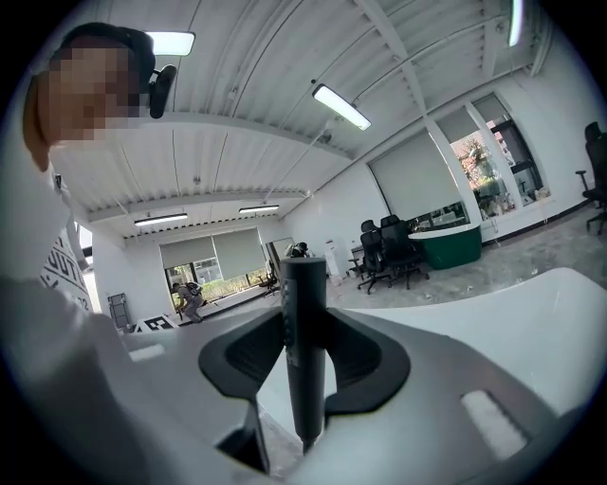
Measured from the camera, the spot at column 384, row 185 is 3.02 m away.
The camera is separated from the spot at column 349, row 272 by 3.63 m.
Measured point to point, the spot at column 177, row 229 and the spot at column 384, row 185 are 5.79 m apart.
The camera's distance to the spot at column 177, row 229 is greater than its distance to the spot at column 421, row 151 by 1.16 m.
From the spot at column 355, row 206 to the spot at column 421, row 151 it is 1.99 m.
